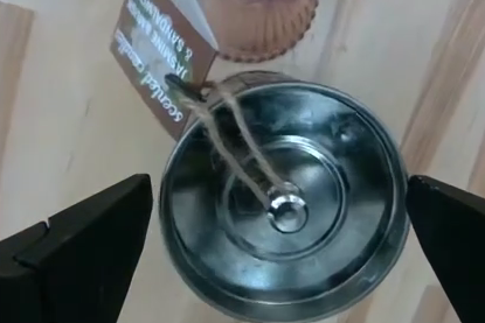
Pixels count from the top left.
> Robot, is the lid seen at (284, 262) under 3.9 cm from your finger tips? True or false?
true
